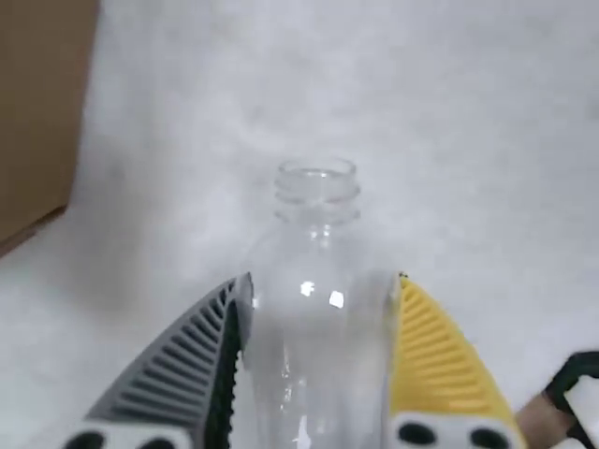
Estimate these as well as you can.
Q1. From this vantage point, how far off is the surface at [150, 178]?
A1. 117 millimetres

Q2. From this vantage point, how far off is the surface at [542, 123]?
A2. 108 millimetres

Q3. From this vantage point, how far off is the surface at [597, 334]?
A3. 131 millimetres

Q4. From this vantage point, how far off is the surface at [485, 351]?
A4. 136 millimetres

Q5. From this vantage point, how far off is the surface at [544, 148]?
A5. 110 millimetres

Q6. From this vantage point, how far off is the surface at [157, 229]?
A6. 124 millimetres

